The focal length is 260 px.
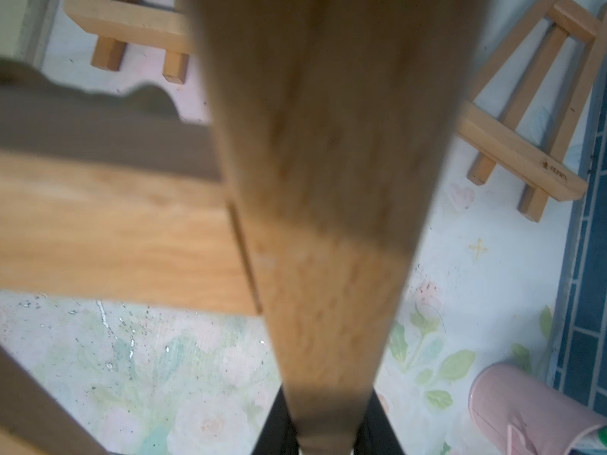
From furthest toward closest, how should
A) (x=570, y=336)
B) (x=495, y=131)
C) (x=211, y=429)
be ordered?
(x=570, y=336) → (x=211, y=429) → (x=495, y=131)

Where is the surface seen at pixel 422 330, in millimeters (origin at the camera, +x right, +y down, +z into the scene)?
(154, 123, 314)

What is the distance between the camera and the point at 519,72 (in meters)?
0.334

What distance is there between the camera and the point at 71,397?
0.310 metres

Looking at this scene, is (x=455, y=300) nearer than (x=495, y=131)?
No

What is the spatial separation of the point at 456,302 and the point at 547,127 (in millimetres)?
256

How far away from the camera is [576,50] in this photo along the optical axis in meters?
0.336

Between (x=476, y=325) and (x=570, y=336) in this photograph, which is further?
(x=570, y=336)

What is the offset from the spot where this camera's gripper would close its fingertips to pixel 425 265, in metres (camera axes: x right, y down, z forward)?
(0.152, -0.007, 0.226)

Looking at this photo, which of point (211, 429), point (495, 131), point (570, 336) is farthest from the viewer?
point (570, 336)

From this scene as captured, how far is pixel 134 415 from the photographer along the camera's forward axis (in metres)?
0.309

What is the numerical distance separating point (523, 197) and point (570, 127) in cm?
9.3

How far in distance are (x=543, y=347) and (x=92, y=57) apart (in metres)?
0.652

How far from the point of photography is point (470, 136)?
0.296 meters

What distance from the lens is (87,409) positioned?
0.310 metres

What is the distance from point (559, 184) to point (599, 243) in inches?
6.28

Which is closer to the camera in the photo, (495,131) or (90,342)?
(495,131)

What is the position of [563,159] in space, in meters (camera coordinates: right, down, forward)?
(0.327, -0.080, 0.302)

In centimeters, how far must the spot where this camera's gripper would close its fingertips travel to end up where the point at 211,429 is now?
30.1

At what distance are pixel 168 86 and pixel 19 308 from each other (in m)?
0.301

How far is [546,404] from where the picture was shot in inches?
9.55

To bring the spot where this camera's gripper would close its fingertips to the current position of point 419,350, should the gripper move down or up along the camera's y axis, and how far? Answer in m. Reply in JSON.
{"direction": "down", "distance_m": 0.093}

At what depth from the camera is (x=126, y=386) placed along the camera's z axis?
0.311 metres

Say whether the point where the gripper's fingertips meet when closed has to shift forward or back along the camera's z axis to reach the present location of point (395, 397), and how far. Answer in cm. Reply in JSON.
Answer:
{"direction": "forward", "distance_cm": 21.5}

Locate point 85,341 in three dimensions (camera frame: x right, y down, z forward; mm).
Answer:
(-255, 126, 314)

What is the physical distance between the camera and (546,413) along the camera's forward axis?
236 millimetres

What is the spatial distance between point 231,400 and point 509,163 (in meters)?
0.430
